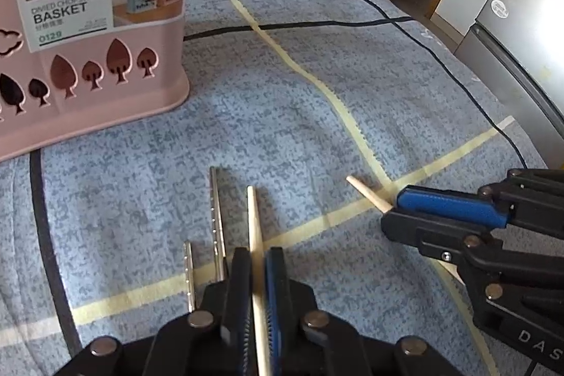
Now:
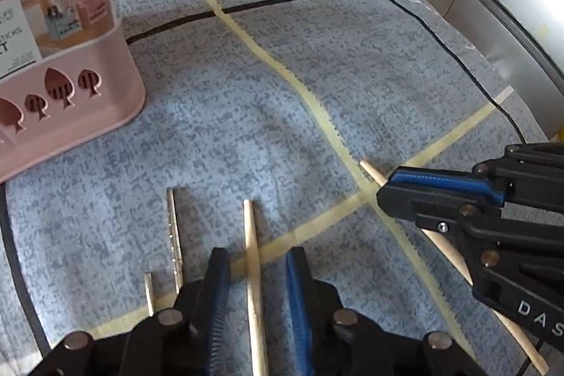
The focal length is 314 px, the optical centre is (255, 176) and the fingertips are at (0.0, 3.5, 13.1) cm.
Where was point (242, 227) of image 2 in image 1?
[280, 207]
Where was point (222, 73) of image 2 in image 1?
[261, 77]
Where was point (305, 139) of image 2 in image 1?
[335, 139]
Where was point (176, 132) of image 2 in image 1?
[219, 121]
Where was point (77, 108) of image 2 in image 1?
[128, 85]
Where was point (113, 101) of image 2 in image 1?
[163, 86]
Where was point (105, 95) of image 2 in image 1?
[158, 78]
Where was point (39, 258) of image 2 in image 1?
[71, 220]
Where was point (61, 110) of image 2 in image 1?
[114, 85]
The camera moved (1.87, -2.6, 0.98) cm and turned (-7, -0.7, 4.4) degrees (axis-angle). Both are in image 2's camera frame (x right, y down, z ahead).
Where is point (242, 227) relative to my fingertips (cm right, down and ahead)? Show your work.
In image 1: (280, 207)
Lens distortion: small
With the camera's turn undone = (280, 207) rotated by (7, 0.7, -4.4) degrees = (285, 166)
Parallax in y = 166 − 227 = -61 px
Pixels from centre = 166 − 176 = -10 px
Depth = (focal length × move down − pixels from centre × move ahead) / parallax = (314 × (-2.6) − (-10) × 0.98) / (-61) = (-816.4 − (-9.8)) / (-61) = -806.6 / (-61) = 13.2 cm
Right of the camera = (x − centre x) × depth / focal length = (242 − 255) × 13.2 / 314 = -0.5 cm
Down from the camera = (y − centre y) × depth / focal length = (227 − 176) × 13.2 / 314 = 2.1 cm
From the fingertips = (right, down, depth) − fingertips = (-0.5, 2.1, 13.2) − (0.0, 3.5, 13.1) = (-0.5, -1.4, 0.1) cm
Between the fingers? maybe
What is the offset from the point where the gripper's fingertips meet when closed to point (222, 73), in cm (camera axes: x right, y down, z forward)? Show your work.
In image 1: (261, 77)
Lens distortion: small
With the camera's turn undone = (261, 77) rotated by (7, 0.7, -4.4) degrees = (256, 33)
Parallax in y = 33 − 73 = -40 px
Pixels from centre = 33 − 176 = -143 px
Depth = (focal length × move down − pixels from centre × move ahead) / parallax = (314 × (-2.6) − (-143) × 0.98) / (-40) = (-816.4 − (-140.14)) / (-40) = -676.26 / (-40) = 16.9 cm
Right of the camera ≈ -1.8 cm
Down from the camera ≈ -5.8 cm
From the fingertips = (right, down, depth) − fingertips = (-1.8, -5.8, 16.9) − (0.0, 3.5, 13.1) = (-1.8, -9.3, 3.8) cm
Between the fingers? no
